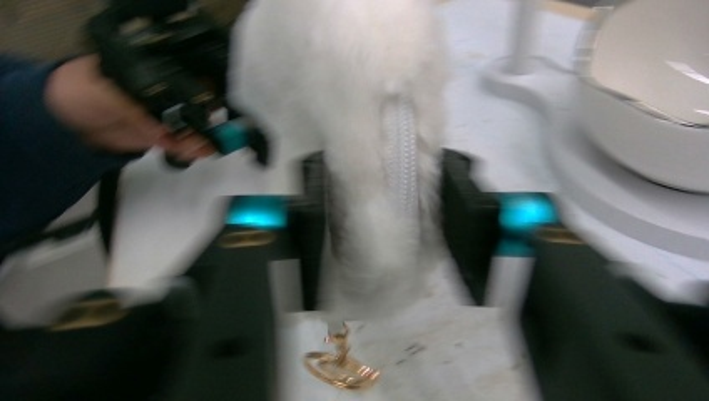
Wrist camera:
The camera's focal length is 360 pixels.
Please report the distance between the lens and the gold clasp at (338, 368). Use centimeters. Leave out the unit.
17.8
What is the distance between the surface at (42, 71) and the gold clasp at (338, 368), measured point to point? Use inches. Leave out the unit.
11.5
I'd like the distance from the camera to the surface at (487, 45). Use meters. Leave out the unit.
0.394
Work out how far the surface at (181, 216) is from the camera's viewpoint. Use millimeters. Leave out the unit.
293
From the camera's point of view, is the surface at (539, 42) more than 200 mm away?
Yes
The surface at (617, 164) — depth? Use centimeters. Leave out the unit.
21.6
